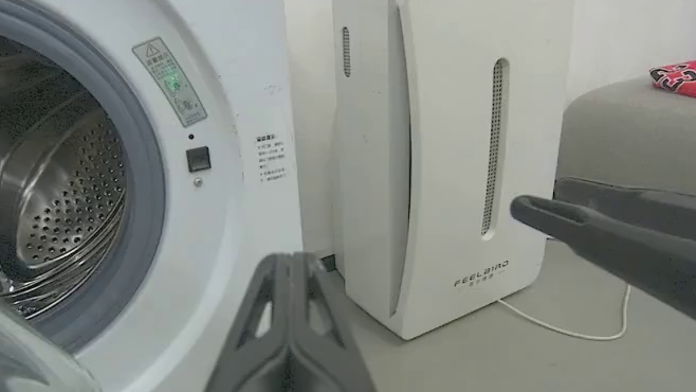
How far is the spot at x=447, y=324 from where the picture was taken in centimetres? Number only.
102
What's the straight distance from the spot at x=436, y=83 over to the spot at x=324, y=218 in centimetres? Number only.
48
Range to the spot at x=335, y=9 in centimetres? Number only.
89
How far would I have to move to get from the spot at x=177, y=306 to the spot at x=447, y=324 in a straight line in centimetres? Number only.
65
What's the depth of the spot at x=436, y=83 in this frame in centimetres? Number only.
80
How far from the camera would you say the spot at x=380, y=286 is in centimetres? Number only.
97
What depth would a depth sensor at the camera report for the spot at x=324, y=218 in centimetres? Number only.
118
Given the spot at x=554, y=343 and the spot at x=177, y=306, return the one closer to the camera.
spot at x=177, y=306
